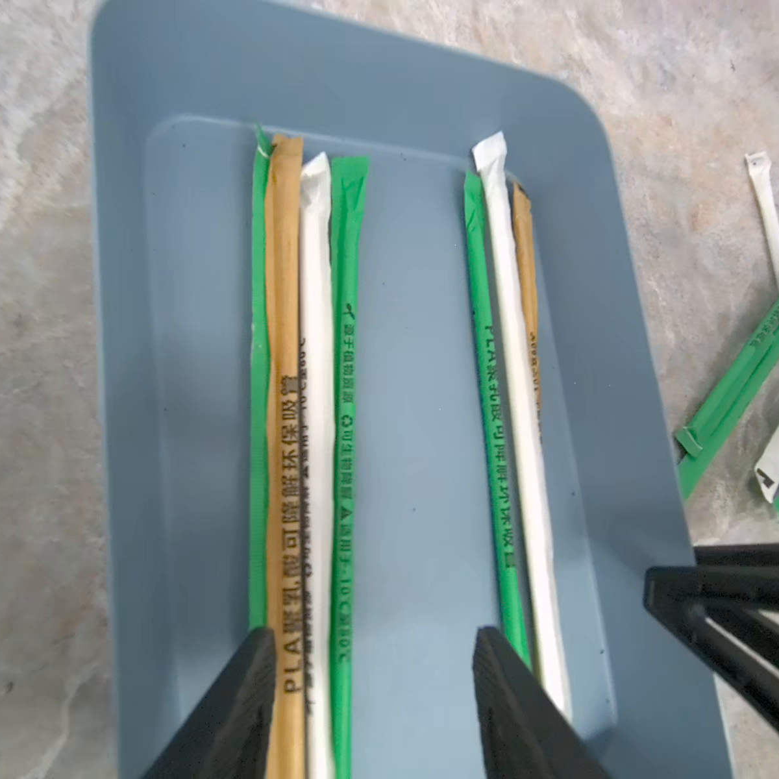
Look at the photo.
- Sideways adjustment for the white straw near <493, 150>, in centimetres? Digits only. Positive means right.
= +4.9
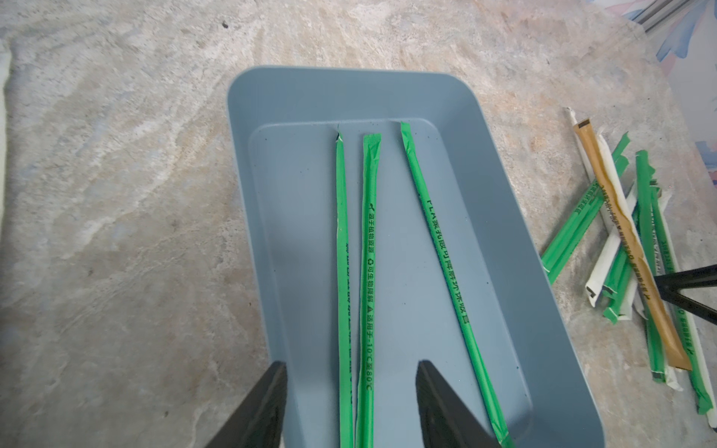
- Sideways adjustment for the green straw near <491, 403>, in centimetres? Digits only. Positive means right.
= +9.4
